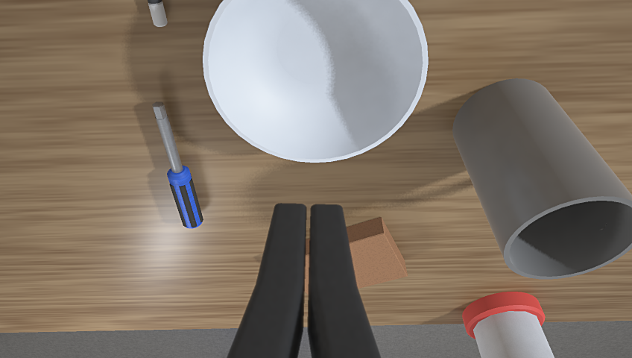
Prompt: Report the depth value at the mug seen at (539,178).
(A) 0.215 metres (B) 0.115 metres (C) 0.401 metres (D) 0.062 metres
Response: (A) 0.215 metres

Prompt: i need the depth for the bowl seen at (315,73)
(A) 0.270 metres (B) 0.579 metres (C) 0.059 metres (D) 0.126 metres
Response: (A) 0.270 metres

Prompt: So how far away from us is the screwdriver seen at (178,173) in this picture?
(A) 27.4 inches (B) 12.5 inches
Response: (B) 12.5 inches

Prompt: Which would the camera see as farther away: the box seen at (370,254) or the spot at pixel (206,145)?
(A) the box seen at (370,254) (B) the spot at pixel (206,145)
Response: (A) the box seen at (370,254)

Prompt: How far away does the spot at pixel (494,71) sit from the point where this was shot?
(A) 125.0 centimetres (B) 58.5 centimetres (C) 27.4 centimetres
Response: (C) 27.4 centimetres

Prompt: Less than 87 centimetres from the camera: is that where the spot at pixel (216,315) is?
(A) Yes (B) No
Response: (A) Yes

